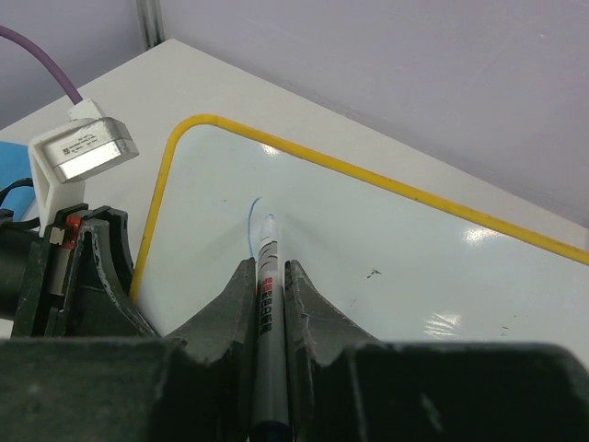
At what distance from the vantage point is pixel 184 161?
234mm

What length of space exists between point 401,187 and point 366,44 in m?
0.418

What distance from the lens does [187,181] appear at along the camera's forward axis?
23.7 cm

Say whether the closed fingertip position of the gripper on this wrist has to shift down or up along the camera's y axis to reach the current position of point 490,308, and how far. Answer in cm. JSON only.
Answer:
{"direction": "down", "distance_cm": 3.2}

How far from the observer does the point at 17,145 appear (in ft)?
1.680

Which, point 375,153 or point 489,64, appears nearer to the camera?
point 489,64

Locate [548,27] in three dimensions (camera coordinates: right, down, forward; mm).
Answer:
(280, -215, 451)

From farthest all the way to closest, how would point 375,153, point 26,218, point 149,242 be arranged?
point 375,153 → point 26,218 → point 149,242

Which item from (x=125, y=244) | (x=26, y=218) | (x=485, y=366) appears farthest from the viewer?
(x=26, y=218)

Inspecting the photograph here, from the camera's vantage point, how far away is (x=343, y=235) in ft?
0.754

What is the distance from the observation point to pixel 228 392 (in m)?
0.059

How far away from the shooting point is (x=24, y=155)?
19.81 inches

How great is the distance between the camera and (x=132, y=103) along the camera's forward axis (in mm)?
613

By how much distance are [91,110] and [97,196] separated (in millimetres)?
305

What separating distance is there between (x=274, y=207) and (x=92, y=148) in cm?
10.5

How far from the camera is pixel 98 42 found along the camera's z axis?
2.221 feet

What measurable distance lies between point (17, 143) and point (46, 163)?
16.58 inches

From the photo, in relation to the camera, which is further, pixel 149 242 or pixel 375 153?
pixel 375 153

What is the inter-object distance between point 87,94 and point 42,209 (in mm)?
493

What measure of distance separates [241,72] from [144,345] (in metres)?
0.722

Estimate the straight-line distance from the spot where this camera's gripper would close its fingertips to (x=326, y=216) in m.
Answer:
0.087

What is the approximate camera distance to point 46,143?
0.202m

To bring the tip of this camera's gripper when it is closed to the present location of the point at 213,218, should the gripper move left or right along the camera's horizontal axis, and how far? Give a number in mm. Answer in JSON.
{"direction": "left", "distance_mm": 41}

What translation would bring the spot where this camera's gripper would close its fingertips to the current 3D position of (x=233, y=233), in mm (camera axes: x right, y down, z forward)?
(-29, -10, 92)

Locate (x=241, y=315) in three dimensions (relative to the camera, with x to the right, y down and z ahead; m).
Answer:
(-0.012, 0.022, 0.092)

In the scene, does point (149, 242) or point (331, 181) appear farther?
point (149, 242)

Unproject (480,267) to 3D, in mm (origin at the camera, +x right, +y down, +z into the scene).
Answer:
(102, 26, 222)
